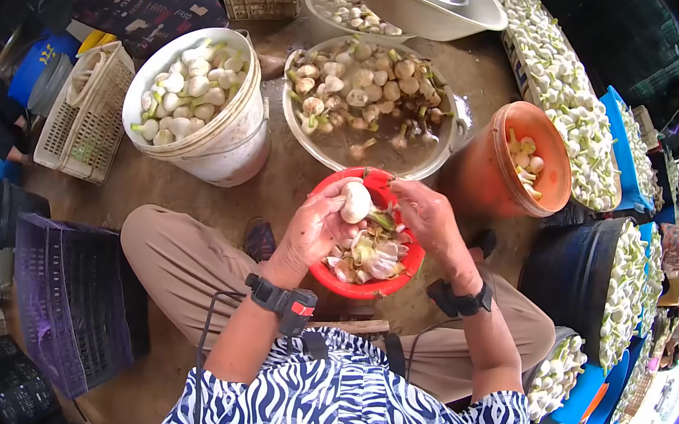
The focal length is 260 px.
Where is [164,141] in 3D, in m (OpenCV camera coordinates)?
(-0.364, -0.150, 0.425)

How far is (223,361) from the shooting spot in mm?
290

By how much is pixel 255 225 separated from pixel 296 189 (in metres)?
0.175

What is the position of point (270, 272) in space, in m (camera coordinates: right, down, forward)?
(-0.095, 0.083, 0.337)

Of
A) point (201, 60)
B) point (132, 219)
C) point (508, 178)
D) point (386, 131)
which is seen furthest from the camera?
point (386, 131)

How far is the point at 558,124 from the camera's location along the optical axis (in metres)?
0.631

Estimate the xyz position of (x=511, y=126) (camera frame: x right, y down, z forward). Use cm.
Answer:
(53.9, -27.2, 63.7)

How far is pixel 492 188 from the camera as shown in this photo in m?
0.578

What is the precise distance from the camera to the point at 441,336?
0.448m

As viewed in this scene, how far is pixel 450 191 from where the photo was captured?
2.664 feet

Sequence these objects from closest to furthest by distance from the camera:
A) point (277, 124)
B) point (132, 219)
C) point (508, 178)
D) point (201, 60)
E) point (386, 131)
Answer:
point (132, 219), point (201, 60), point (508, 178), point (386, 131), point (277, 124)

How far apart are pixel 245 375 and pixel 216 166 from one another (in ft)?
1.453

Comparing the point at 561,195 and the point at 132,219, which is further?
the point at 561,195

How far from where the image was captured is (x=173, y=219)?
1.144 feet

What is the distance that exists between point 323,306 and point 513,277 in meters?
0.727

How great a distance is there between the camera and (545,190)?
0.595m

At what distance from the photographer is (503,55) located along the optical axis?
1045mm

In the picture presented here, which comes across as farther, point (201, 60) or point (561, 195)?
point (561, 195)

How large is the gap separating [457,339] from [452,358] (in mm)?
48

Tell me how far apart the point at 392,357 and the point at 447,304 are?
0.515 feet

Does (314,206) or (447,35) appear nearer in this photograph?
(314,206)

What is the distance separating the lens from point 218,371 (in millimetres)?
286

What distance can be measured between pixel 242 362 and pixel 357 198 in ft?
0.933
